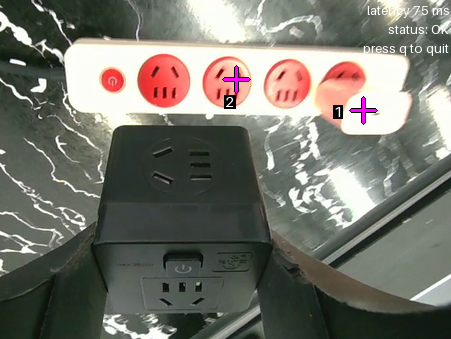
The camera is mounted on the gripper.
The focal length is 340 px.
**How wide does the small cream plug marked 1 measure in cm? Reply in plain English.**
It's about 2.8 centimetres across.

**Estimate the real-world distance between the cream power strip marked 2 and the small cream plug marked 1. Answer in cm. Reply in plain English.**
Around 8.6 centimetres, point to point.

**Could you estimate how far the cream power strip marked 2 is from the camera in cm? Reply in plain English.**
Depth: 24.0 centimetres.

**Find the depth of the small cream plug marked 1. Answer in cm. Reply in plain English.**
About 21.8 centimetres.

